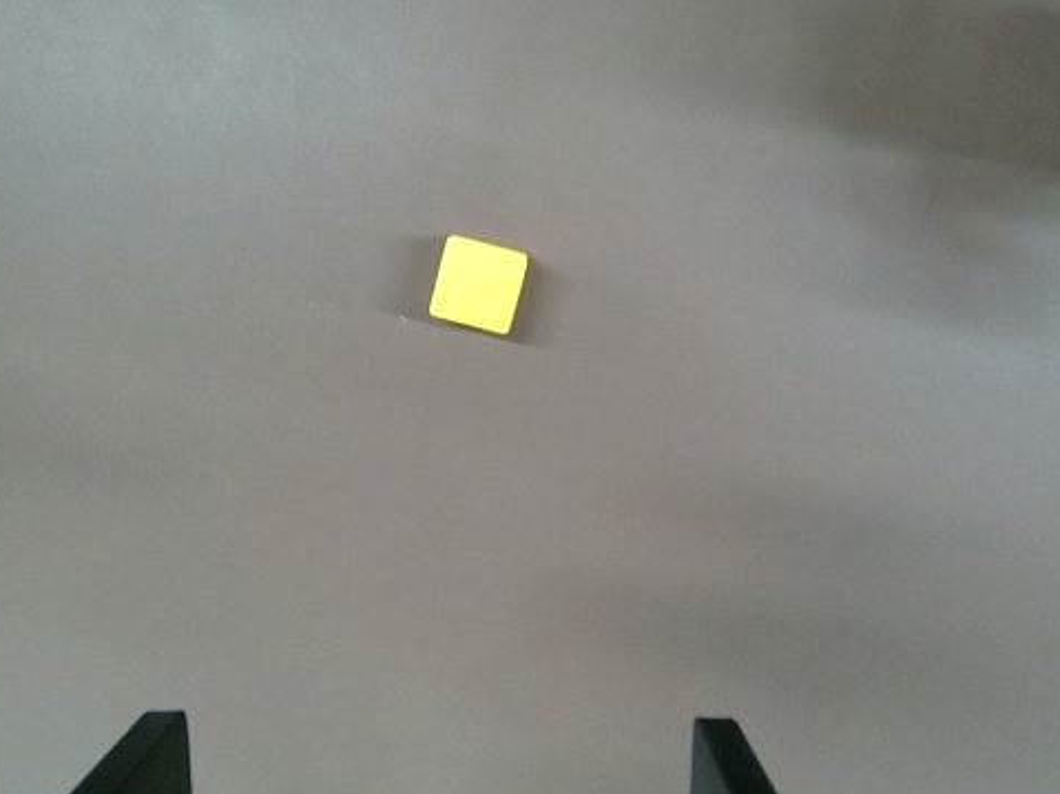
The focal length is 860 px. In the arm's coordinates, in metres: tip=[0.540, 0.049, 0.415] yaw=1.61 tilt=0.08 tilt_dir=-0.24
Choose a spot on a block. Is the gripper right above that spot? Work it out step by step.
Block: pixel (483, 275)
Spot straight below the gripper: (497, 396)
Gap right in the image: about -0.007 m
Gap up in the image: about 0.080 m
Image right, in the arm's axes = (cos(yaw), sin(yaw)) = (cos(1.61), sin(1.61)) = (-0.039, 0.999)
Image up, in the arm's axes = (-sin(yaw), cos(yaw)) = (-0.999, -0.039)
Move = gap right * image right + gap up * image up = -0.007 * (-0.039, 0.999) + 0.080 * (-0.999, -0.039) = (-0.080, -0.010) m
Target = tip + move = (0.540, 0.049) + (-0.080, -0.010) = (0.460, 0.039) m
Distance to move = sqrt((-0.080)^2 + (-0.010)^2) = 0.081 m
Lined up (within 0.02 m)? 0.081 >= 0.02, so no
